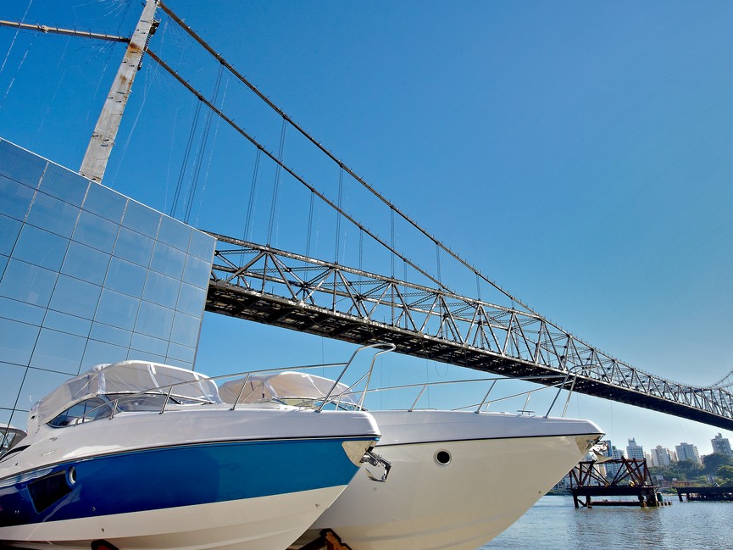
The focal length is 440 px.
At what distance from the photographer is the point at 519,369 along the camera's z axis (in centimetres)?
3927

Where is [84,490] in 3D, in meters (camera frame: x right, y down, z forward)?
(-3.00, 2.30, 4.76)

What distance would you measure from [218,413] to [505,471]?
3968 mm

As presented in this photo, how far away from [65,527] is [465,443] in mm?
4811

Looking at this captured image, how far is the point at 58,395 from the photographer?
6351 mm

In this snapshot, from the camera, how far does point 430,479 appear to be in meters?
6.03

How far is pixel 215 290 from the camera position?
867 inches

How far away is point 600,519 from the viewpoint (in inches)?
1237

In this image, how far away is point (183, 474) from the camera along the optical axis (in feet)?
14.6

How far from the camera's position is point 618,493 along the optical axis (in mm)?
44506

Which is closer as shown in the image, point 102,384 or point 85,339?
point 102,384

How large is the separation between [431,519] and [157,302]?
1209 centimetres

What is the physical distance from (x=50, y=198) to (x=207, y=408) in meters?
11.4

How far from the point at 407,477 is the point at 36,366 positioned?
11.1m

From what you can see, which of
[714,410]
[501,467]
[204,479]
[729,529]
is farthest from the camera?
[714,410]

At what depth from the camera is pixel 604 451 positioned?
6824 millimetres

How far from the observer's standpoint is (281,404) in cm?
591

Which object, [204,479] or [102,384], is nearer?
[204,479]

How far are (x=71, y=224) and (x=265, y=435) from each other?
475 inches

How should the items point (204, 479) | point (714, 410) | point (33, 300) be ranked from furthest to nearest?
point (714, 410), point (33, 300), point (204, 479)

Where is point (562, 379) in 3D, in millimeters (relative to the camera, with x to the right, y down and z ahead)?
(3159, 1684, 6943)

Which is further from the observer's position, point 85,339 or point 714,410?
point 714,410

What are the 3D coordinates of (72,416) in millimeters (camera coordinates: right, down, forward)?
(-3803, 1842, 5814)
